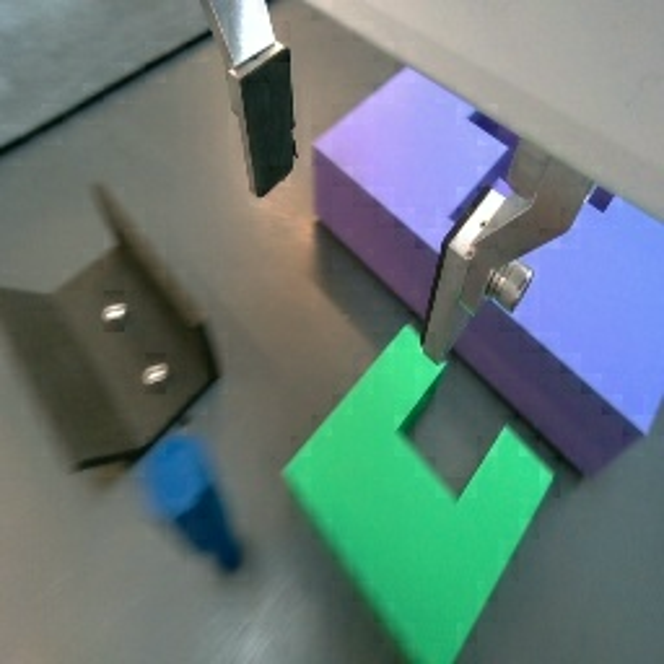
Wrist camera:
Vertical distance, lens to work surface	9.2 inches
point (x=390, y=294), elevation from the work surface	0.0 inches
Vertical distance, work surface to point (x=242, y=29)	6.2 inches
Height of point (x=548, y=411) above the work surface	0.9 inches
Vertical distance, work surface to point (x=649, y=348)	2.1 inches
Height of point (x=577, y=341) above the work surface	2.1 inches
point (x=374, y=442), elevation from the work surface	1.2 inches
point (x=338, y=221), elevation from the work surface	0.6 inches
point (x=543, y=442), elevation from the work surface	0.0 inches
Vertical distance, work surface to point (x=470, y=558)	1.2 inches
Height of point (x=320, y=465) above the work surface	1.2 inches
